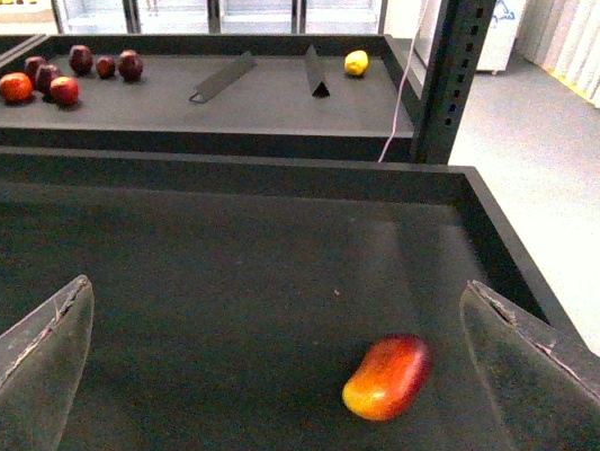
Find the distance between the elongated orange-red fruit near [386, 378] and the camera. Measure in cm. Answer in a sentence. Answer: Relative to the camera, the elongated orange-red fruit near [386, 378] sits at a depth of 45.9 cm.
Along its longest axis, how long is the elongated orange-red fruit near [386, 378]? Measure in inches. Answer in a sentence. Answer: The span of the elongated orange-red fruit near [386, 378] along its longest direction is 4.4 in.
